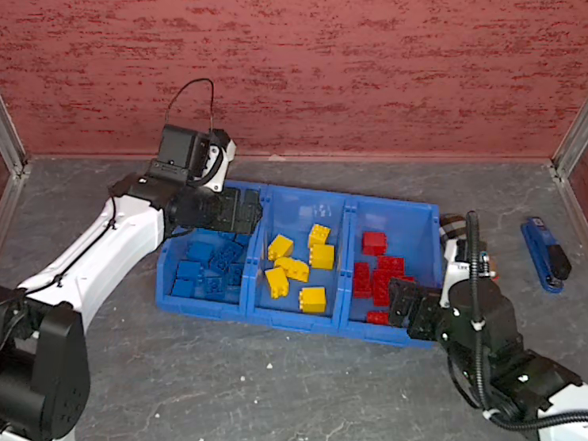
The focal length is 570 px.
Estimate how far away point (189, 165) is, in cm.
74.0
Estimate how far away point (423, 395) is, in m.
0.915
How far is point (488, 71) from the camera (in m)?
1.094
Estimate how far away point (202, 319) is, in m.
0.993
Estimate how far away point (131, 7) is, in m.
0.985
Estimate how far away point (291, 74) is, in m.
1.099
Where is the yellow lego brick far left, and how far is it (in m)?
(294, 269), 1.040 m
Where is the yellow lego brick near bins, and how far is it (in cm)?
(318, 244), 106.7 cm
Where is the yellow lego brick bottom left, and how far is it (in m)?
(312, 299), 0.989 m
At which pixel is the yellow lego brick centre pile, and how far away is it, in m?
(321, 255), 1.049 m
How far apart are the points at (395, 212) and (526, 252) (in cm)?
25.6
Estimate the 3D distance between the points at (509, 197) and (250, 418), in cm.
69.8
